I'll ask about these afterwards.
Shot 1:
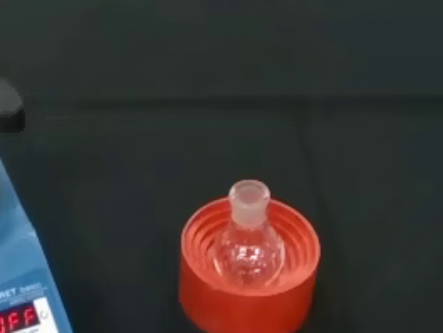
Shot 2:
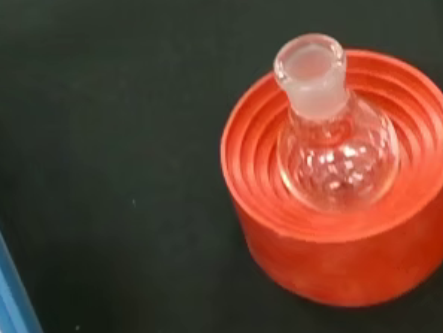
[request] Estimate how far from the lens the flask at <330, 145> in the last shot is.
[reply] From the lens, the flask at <330, 145> in the last shot is about 347 millimetres away.
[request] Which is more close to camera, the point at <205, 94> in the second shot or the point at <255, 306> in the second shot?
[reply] Comparing how far the point at <205, 94> in the second shot and the point at <255, 306> in the second shot are from the camera, the nearer is the point at <255, 306> in the second shot.
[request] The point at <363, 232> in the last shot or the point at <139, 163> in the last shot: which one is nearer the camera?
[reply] Between the point at <363, 232> in the last shot and the point at <139, 163> in the last shot, the one more in the foreground is the point at <363, 232> in the last shot.
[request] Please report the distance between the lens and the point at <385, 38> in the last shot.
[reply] The distance from the camera to the point at <385, 38> in the last shot comes out to 451 millimetres.
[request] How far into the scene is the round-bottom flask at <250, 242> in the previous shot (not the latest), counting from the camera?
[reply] The round-bottom flask at <250, 242> in the previous shot (not the latest) sits 687 millimetres from the camera.
